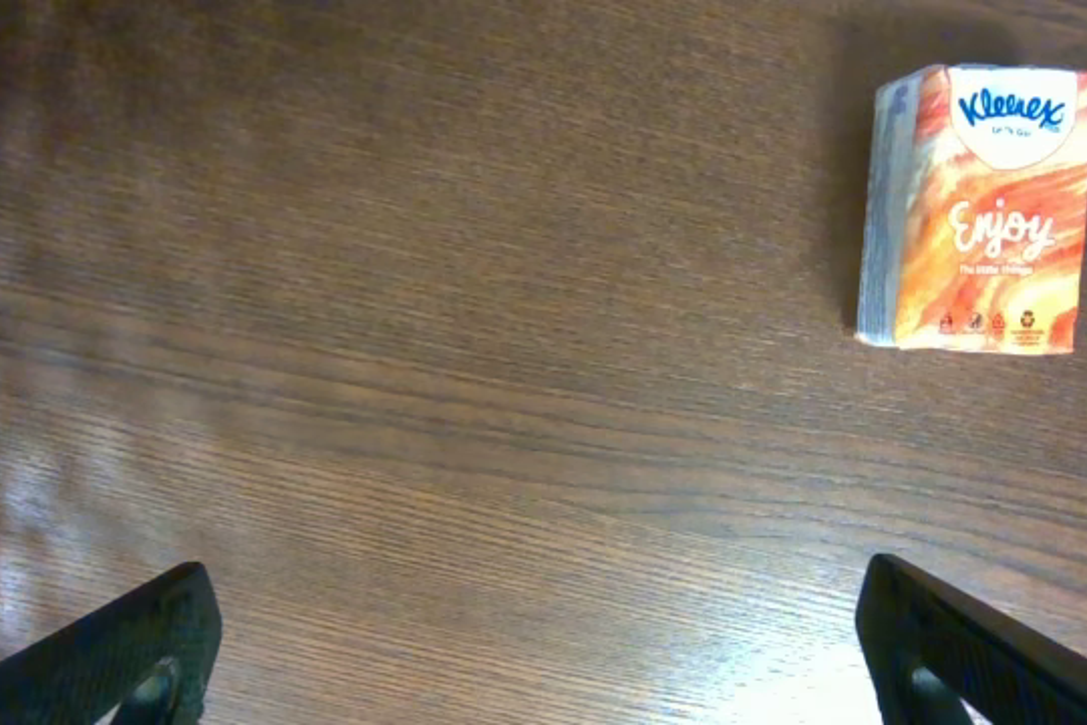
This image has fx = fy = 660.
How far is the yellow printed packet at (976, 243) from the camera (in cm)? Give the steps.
Actual size ≈ 7.3 cm
Endpoints: (967, 349), (991, 68)
Size in the image = √((991 - 967)² + (349 - 68)²) = 282 px
Distance from the camera = focal length · actual size / size in the image = 660 · 7.3 / 282 = 17.1 cm
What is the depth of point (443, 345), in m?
0.20
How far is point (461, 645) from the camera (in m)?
0.21
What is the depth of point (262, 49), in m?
0.19
